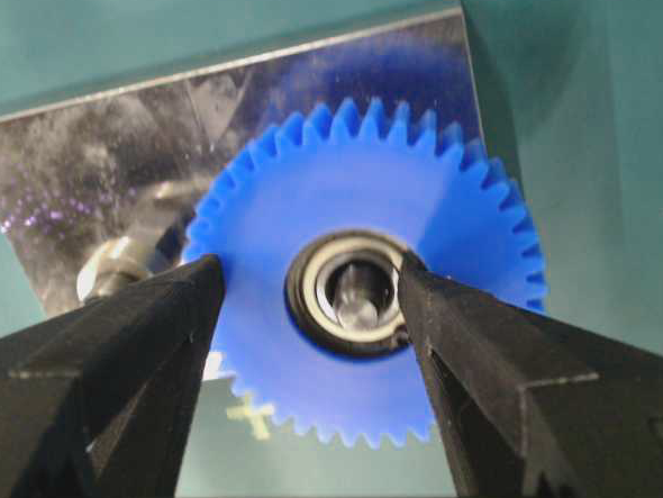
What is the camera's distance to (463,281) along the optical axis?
0.164m

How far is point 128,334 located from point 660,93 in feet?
0.559

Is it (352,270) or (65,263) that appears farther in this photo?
(65,263)

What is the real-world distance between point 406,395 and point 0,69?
0.156m

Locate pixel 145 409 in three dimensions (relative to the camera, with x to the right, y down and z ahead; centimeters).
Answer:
(-3.1, 2.7, 12.1)

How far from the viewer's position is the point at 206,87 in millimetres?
198

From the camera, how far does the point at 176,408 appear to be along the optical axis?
0.416ft

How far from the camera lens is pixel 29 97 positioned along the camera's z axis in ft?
0.742

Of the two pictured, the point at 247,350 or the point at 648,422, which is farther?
the point at 247,350

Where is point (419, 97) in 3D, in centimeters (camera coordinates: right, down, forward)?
(2.3, -4.0, 19.4)

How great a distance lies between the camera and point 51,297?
23.5 centimetres

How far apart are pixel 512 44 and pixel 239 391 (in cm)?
12.1

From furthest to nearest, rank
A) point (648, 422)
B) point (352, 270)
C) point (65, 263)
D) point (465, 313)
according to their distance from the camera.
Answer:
1. point (65, 263)
2. point (352, 270)
3. point (465, 313)
4. point (648, 422)

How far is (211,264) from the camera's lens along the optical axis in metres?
0.151

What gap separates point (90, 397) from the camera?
87 mm

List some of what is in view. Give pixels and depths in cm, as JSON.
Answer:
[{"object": "shaft", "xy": [357, 293], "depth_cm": 16.5}, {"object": "large gear", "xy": [314, 187], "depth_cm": 15.8}]

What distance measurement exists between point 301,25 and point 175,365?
0.117 m

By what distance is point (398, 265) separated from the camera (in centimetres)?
16.5
